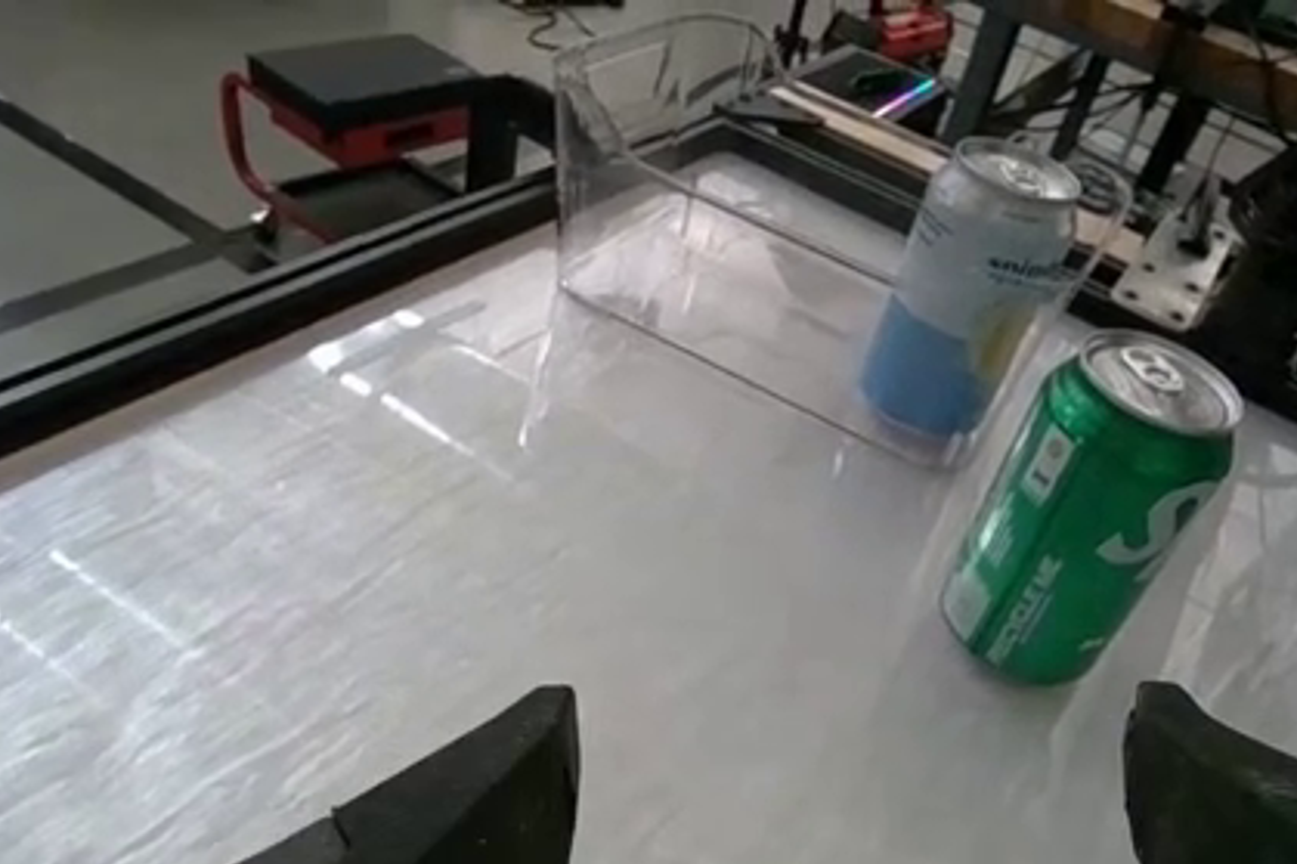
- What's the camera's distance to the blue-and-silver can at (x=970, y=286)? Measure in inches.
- Approximately 16.5 in.
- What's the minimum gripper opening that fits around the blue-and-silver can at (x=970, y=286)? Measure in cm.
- Around 6.1 cm, I'd say.
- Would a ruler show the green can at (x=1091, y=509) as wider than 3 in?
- no
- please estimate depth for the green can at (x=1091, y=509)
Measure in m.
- Estimated at 0.323 m.
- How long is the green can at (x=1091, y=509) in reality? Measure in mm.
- Around 130 mm long.
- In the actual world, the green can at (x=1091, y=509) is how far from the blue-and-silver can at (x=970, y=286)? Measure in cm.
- They're about 14.0 cm apart.
